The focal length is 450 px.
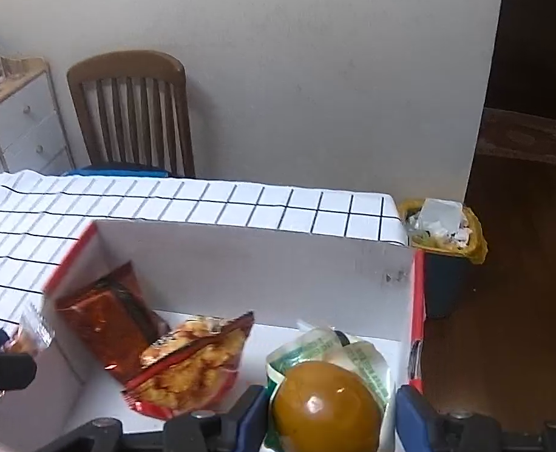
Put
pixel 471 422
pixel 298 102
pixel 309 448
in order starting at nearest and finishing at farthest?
1. pixel 471 422
2. pixel 309 448
3. pixel 298 102

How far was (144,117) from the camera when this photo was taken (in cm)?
125.1

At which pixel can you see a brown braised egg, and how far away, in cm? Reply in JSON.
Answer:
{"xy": [328, 420], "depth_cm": 10.9}

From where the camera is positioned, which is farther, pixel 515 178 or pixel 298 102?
pixel 515 178

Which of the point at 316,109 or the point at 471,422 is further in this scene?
the point at 316,109

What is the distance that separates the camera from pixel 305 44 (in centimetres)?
110.2

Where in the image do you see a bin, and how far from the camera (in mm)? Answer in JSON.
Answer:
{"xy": [444, 235], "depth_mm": 1177}

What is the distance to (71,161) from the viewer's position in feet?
4.604

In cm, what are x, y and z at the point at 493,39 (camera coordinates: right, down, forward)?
(52.2, -49.5, 98.7)

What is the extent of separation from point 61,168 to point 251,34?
0.733 metres

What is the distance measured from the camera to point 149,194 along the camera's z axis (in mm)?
590

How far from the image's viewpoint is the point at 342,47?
3.573ft

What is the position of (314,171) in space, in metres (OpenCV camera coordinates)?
(0.105, -0.161, 1.320)

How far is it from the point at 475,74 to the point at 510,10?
163.4 cm

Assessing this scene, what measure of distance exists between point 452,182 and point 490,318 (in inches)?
18.02

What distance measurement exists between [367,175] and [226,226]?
101.2cm

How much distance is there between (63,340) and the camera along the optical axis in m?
0.325

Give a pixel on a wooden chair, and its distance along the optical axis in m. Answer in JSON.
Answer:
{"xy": [131, 113], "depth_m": 1.265}

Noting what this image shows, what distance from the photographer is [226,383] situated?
30.7cm

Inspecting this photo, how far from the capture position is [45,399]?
300mm
